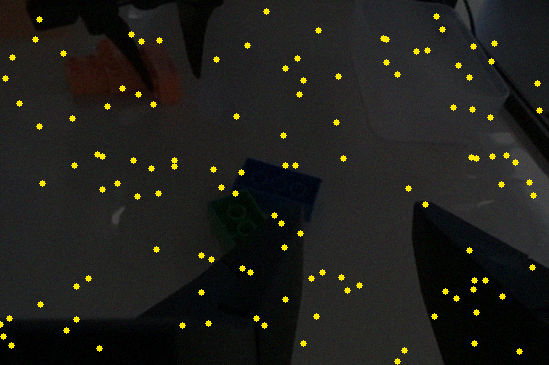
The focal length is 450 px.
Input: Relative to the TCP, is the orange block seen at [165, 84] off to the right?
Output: No.
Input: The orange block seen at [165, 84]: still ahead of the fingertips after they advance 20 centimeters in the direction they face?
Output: Yes.
